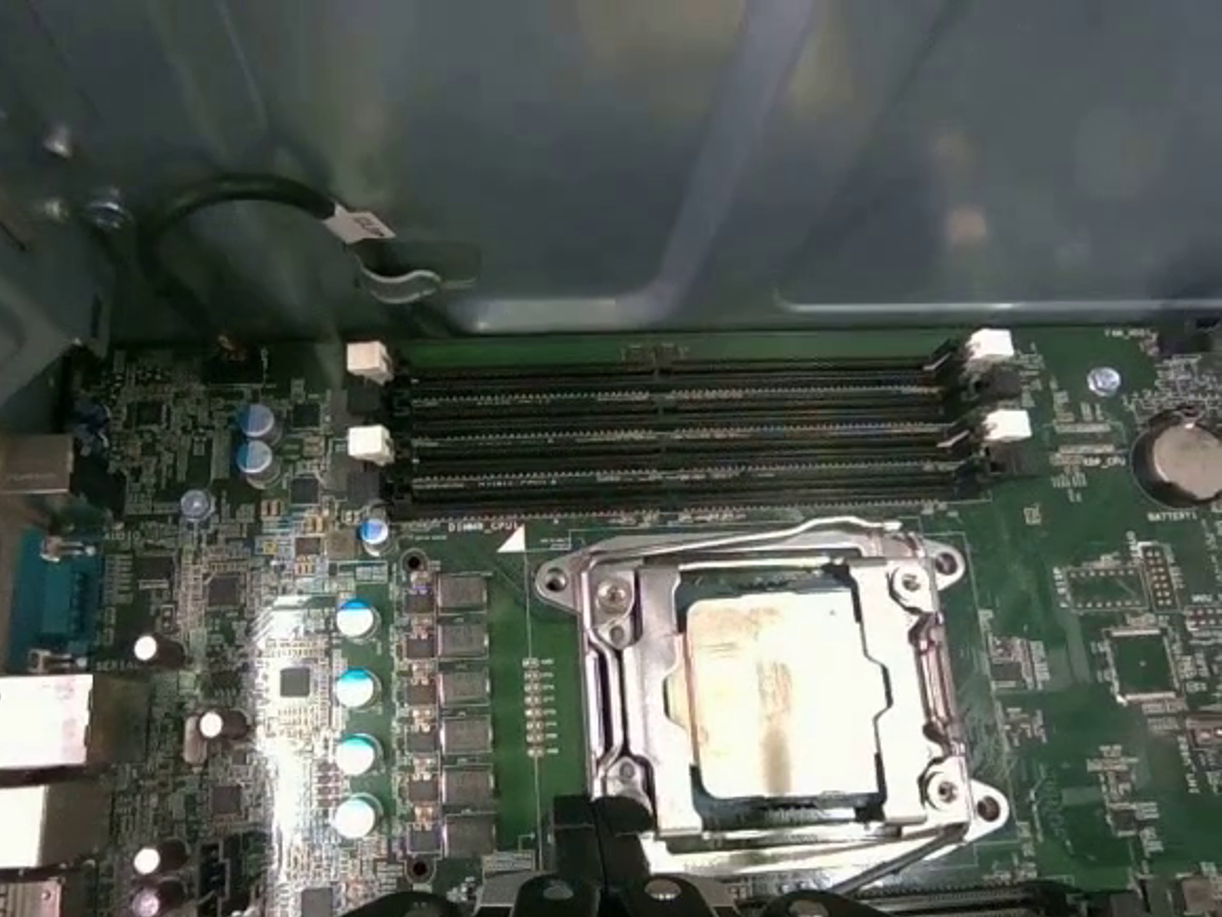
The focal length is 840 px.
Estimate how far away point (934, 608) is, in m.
0.192
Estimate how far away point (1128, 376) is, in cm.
21.7
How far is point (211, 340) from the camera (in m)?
0.185
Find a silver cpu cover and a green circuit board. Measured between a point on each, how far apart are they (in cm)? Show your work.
Silver cpu cover: at (770, 696), depth ≈ 18.2 cm
Green circuit board: at (1083, 616), depth ≈ 19.9 cm
Difference in the image plane ≈ 8.2 cm
Depth difference = 19.9 - 18.2 = 1.7 cm
Total distance = √(difference in the image plane² + depth difference²) = √(8.2² + 1.7²) = 8.4 cm
